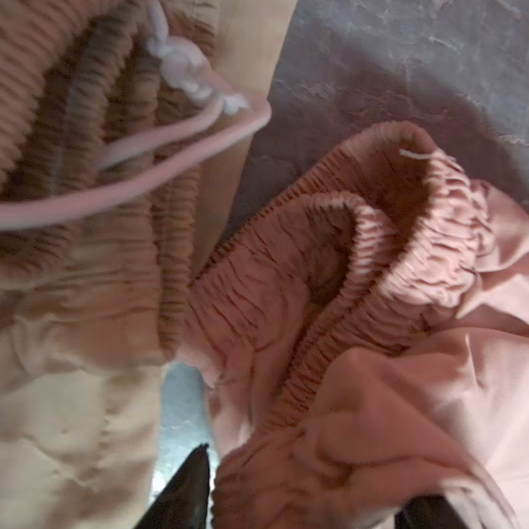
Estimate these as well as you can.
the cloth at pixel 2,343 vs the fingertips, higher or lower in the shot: higher
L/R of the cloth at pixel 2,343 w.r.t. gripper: left
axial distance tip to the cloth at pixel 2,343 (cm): 1.3
